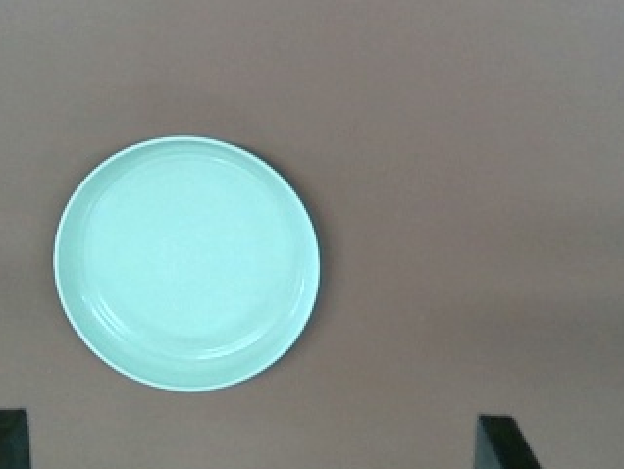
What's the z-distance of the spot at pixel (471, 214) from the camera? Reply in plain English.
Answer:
Its depth is about 23.0 inches.
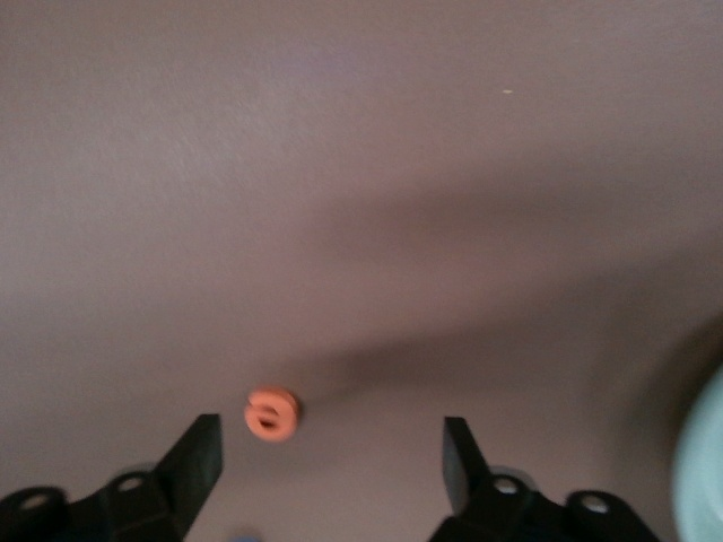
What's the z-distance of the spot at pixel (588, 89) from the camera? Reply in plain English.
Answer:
Its depth is about 7.3 inches.
